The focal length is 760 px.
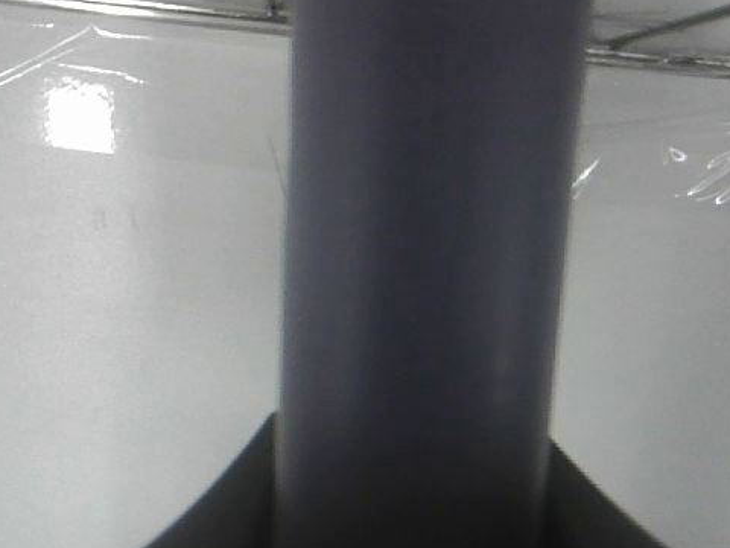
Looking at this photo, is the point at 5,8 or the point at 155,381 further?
the point at 155,381

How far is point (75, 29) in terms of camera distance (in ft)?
0.535

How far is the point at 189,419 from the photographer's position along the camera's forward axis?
18.7 cm

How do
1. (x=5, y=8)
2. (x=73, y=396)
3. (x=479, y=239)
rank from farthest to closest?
(x=73, y=396) → (x=5, y=8) → (x=479, y=239)

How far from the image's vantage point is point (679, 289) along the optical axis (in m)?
0.189

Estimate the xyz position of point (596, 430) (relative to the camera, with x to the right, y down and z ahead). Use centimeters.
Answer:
(6.0, 4.1, 19.7)

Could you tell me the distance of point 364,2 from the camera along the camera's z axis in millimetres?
77

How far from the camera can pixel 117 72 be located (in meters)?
0.166

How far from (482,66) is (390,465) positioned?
0.042 meters

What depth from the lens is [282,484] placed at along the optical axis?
0.301 ft

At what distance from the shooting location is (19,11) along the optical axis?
0.529ft

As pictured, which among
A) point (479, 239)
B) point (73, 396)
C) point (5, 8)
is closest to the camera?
point (479, 239)

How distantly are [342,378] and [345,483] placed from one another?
11 mm

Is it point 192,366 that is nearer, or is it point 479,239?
point 479,239

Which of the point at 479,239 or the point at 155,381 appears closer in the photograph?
the point at 479,239

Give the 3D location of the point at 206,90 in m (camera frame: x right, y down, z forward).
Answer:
(-0.035, -0.040, 0.169)

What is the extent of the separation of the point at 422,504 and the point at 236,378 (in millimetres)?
114

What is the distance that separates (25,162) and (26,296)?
0.030 m

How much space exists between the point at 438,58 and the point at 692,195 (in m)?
0.129

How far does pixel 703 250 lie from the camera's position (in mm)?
187

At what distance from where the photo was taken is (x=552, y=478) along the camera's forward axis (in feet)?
0.308

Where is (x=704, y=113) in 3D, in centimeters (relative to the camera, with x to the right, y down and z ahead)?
(8.0, -3.8, 17.8)

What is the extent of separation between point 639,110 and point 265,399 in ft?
0.371
